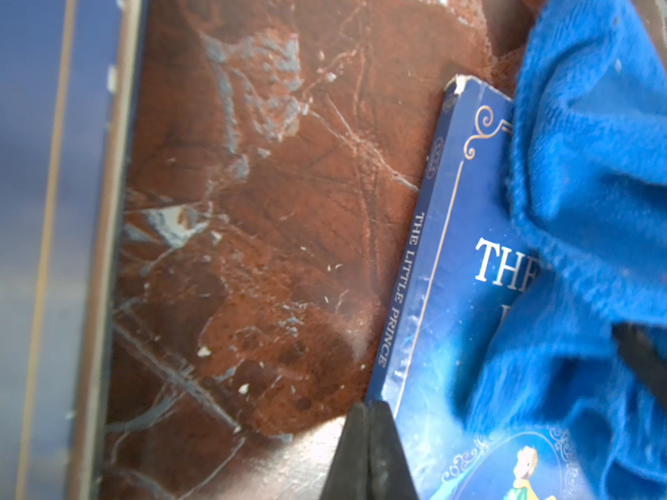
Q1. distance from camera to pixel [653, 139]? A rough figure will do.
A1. It's about 8 cm away.

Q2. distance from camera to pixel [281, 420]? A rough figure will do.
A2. It's about 10 cm away.

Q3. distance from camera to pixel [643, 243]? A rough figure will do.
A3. It's about 9 cm away.

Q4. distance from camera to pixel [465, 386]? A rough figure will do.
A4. It's about 11 cm away.

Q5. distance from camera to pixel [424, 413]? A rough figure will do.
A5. It's about 10 cm away.

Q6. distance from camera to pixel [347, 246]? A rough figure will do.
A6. It's about 10 cm away.

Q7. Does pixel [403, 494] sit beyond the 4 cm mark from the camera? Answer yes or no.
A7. Yes

